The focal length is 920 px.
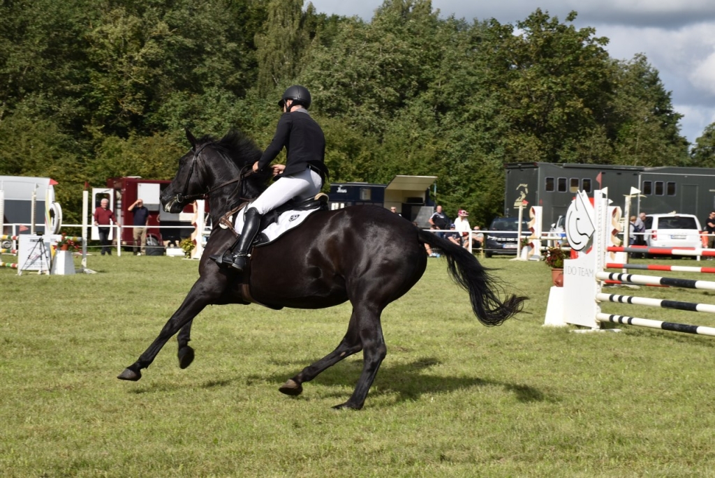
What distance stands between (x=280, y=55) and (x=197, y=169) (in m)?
54.4

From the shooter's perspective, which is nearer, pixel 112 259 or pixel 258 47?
pixel 112 259

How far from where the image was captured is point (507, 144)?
56.3 m

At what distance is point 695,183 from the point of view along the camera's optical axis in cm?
4188

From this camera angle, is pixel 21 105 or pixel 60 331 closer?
pixel 60 331

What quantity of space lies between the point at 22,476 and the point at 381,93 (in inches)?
1920

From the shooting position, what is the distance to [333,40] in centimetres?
5891

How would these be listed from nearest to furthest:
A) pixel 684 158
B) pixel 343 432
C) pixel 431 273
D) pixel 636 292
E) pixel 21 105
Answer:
pixel 343 432, pixel 636 292, pixel 431 273, pixel 21 105, pixel 684 158

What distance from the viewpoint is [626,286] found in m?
19.6

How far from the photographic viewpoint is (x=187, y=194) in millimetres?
8492

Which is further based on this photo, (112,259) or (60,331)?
(112,259)

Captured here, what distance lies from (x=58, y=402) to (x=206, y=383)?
4.38 ft

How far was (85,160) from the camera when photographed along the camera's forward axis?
4362 cm

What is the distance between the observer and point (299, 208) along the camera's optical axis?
25.0 feet

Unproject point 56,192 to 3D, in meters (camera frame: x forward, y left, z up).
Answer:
(36.22, 11.87, 1.82)

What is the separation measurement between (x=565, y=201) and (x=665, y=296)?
21375 mm

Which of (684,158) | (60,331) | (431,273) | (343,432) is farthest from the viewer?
(684,158)

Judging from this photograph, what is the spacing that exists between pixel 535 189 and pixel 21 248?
23691mm

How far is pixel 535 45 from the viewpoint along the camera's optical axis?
5775 centimetres

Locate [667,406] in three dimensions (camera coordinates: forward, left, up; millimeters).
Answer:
(7055, -2376, -1286)

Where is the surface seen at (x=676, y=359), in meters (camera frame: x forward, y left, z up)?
(9.55, -3.31, -1.26)

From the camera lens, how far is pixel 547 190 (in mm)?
38312

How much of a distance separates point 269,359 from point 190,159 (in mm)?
2146
